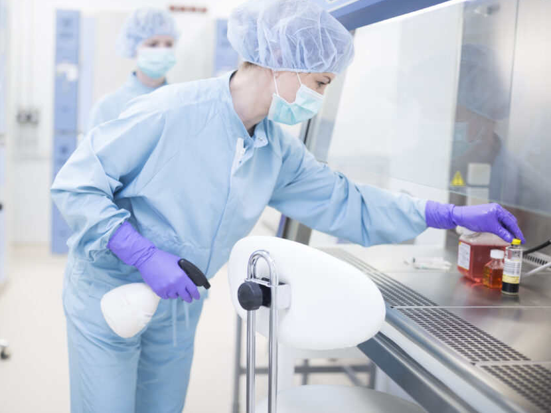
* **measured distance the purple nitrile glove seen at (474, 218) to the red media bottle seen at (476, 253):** 13 cm.
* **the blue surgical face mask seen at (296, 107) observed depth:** 182 cm.
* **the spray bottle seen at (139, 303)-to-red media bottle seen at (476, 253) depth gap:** 27 cm.
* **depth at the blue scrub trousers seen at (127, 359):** 188 cm.
